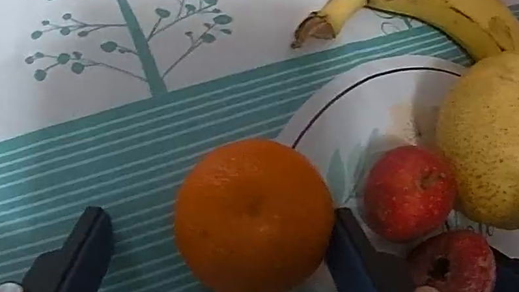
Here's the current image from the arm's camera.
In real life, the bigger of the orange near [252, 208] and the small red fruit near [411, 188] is the orange.
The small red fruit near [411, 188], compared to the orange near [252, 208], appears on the right side in the image.
